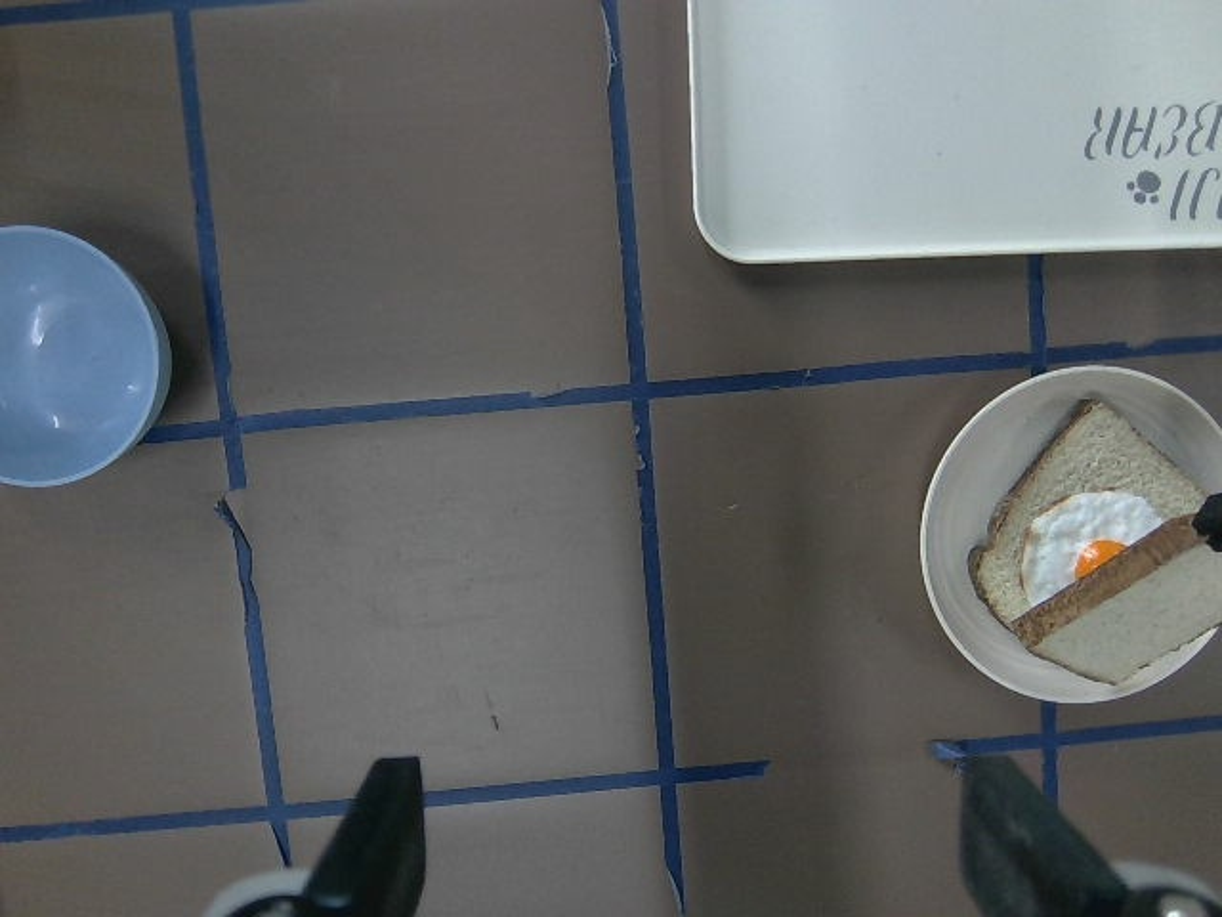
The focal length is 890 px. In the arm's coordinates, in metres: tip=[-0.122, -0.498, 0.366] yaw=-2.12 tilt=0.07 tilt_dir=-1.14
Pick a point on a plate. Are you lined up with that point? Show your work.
Plate: at (1016, 425)
Spot straight below the gripper: (617, 527)
Gap right in the image ≈ 0.237 m
Gap up in the image ≈ 0.056 m
Image right, in the arm's axes = (cos(yaw), sin(yaw)) = (cos(-2.12), sin(-2.12)) = (-0.522, -0.853)
Image up, in the arm's axes = (-sin(yaw), cos(yaw)) = (0.853, -0.522)
Move = gap right · image right + gap up · image up = 0.237 · (-0.522, -0.853) + 0.056 · (0.853, -0.522) = (-0.076, -0.231) m
Target = tip + move = (-0.122, -0.498) + (-0.076, -0.231) = (-0.198, -0.729) m
Length of the move = √((-0.076)² + (-0.231)²) = 0.243 m
Lined up (within 0.02 m)? 0.243 ≥ 0.02, so no
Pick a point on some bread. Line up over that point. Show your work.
Bread: at (1152, 600)
Spot straight below the gripper: (617, 527)
Gap right in the image ≈ 0.290 m
Gap up in the image ≈ -0.042 m
Image right, in the arm's axes = (cos(yaw), sin(yaw)) = (cos(-2.12), sin(-2.12)) = (-0.522, -0.853)
Image up, in the arm's axes = (-sin(yaw), cos(yaw)) = (0.853, -0.522)
Move = gap right · image right + gap up · image up = 0.290 · (-0.522, -0.853) + (-0.042) · (0.853, -0.522) = (-0.187, -0.225) m
Target = tip + move = (-0.122, -0.498) + (-0.187, -0.225) = (-0.309, -0.723) m
Length of the move = √((-0.187)² + (-0.225)²) = 0.293 m
Already lined up (within 0.02 m)? 0.293 ≥ 0.02, so no
